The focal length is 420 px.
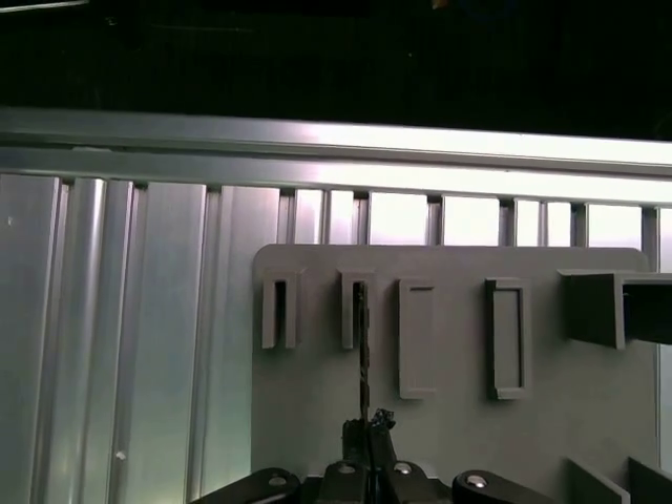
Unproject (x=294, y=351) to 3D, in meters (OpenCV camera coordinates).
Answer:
(-0.020, 0.047, 0.212)

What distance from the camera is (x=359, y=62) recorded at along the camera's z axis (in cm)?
100.4

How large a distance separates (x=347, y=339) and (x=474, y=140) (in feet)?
0.413

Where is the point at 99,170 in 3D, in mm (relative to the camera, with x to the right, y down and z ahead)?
(-125, -46, 219)

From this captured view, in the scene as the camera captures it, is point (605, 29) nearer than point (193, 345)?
No

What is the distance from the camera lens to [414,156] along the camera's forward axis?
22.4cm

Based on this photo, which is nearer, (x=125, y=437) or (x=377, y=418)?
(x=377, y=418)

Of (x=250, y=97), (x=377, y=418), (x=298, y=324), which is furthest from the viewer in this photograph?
(x=250, y=97)

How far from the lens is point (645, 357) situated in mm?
216

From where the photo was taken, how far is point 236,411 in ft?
0.703

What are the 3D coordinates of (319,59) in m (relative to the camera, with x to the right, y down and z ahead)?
(-0.036, -0.480, 1.002)

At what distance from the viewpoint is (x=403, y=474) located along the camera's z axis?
4.19 inches

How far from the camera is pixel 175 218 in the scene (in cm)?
21.9

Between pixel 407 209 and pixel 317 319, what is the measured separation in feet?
0.246

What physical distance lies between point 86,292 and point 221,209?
0.082m

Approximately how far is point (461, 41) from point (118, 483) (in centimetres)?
111.5

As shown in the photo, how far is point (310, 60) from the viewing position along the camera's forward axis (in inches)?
39.41

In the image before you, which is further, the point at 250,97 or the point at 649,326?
the point at 250,97

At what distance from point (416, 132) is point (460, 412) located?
0.484ft

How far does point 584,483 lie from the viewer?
0.196 meters

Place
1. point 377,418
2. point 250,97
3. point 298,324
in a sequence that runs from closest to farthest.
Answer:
point 377,418 → point 298,324 → point 250,97

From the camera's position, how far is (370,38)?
3.308 feet

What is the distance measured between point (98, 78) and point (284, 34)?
459 millimetres
